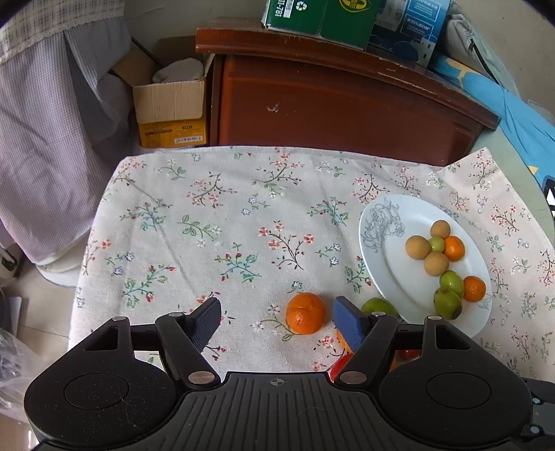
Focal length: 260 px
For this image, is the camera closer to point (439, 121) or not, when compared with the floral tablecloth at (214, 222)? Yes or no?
no
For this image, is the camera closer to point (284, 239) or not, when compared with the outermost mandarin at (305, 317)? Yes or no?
no
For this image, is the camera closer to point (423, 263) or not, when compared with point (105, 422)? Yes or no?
no
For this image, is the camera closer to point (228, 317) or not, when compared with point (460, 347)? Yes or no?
no
